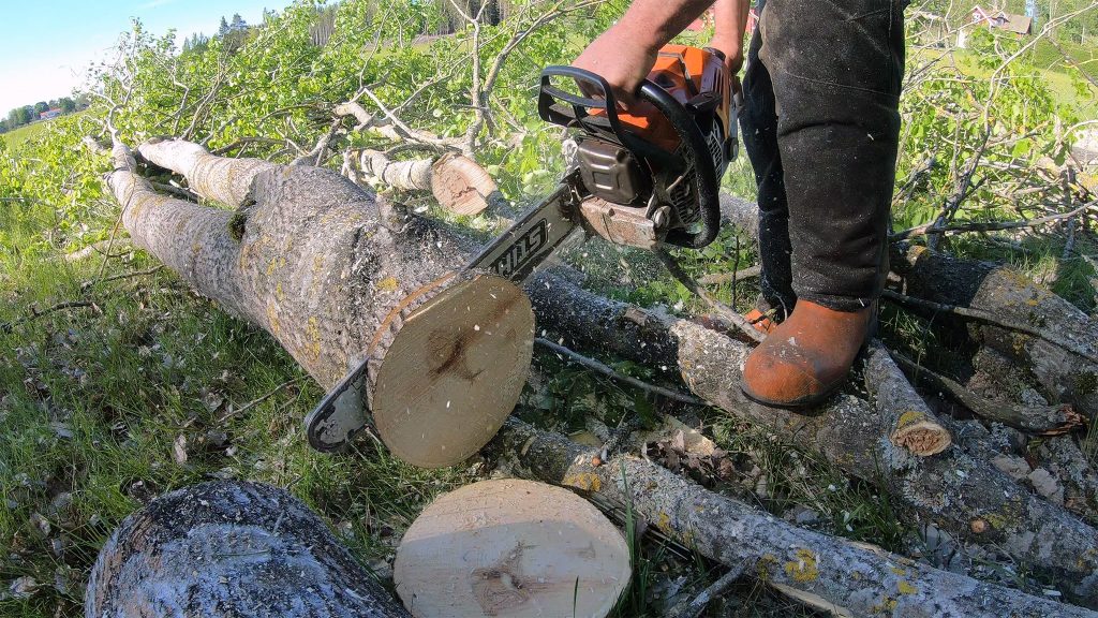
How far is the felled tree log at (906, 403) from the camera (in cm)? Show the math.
Edges: (867, 348), (944, 450)
Physical span ~ 31.2 cm
Span in the image = sqrt((944 - 867)**2 + (450 - 348)**2) = 128 px
Focal length ~ 700 px
Depth = focal length * physical span / span in the image = 700 * 31.2 / 128 = 170.6 cm
